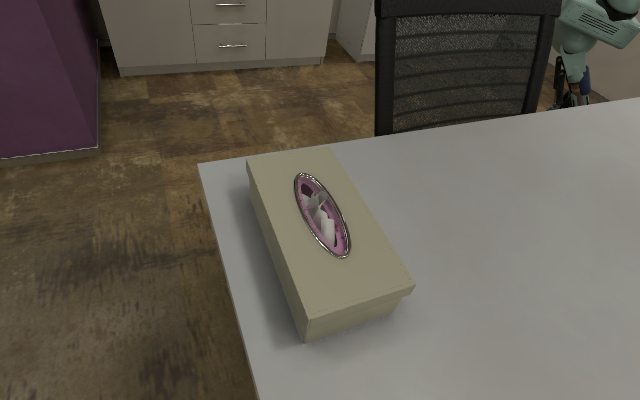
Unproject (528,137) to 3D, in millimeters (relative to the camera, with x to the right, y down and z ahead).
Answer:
(493, -148, 831)

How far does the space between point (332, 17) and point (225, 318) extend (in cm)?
249.6

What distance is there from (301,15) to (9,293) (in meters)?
2.051

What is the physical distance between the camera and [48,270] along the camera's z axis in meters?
1.229

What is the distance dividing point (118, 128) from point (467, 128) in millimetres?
1692

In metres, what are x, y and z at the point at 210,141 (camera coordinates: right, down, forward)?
(-0.567, -0.303, 1.820)

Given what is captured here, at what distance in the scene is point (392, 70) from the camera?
0.725m

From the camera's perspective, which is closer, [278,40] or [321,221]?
[321,221]

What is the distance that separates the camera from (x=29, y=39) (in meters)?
1.237

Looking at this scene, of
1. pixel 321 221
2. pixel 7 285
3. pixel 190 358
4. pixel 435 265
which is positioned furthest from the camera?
pixel 7 285

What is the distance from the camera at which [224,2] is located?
2020 mm

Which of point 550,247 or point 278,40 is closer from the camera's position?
point 550,247

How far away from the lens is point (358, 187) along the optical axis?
24.91 inches

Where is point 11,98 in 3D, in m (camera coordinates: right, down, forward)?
(-1.181, -0.388, 1.345)

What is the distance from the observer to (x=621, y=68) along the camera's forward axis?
103.38 inches

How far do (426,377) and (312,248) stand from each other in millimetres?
206

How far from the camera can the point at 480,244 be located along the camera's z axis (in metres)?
0.579

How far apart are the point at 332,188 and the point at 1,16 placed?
1.391m

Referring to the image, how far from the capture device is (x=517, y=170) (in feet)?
2.409

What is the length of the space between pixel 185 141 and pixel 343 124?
2.923 ft

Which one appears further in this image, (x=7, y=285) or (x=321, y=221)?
(x=7, y=285)

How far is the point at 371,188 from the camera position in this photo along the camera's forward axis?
636 millimetres

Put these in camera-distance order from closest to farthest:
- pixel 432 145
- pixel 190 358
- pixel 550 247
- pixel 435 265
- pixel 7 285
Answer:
1. pixel 435 265
2. pixel 550 247
3. pixel 432 145
4. pixel 190 358
5. pixel 7 285
